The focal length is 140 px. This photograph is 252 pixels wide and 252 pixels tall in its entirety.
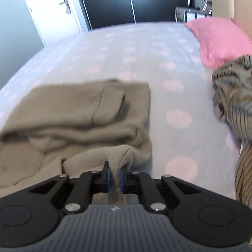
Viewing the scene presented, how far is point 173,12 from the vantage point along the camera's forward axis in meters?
1.685

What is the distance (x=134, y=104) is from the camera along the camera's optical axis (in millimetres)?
396

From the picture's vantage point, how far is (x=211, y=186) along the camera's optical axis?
0.253 metres

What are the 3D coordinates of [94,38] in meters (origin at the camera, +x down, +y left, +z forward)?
(-0.737, 0.251, 1.034)

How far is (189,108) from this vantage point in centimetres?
40.3

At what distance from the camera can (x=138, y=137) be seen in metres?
0.319

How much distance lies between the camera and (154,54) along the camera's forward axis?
657 mm

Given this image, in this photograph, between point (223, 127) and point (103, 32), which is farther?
point (103, 32)

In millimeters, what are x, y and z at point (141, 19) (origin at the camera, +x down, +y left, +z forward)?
(-1703, -269, 1859)

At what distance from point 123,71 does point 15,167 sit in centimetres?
54.2

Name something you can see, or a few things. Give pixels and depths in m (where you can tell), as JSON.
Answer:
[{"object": "pink pillow", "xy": [223, 40], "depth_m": 0.539}, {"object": "white door", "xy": [54, 21], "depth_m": 1.805}, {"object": "crumpled striped shirt", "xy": [248, 108]}]

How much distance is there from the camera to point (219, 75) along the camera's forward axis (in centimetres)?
39.3

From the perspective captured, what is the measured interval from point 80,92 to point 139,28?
3.480 feet

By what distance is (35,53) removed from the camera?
1.961 meters

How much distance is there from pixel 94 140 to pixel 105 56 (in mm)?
565

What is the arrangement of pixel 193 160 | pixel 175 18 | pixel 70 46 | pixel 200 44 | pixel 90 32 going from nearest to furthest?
pixel 193 160, pixel 200 44, pixel 70 46, pixel 90 32, pixel 175 18

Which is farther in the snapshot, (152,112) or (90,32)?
(90,32)

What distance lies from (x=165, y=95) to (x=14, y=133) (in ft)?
1.723
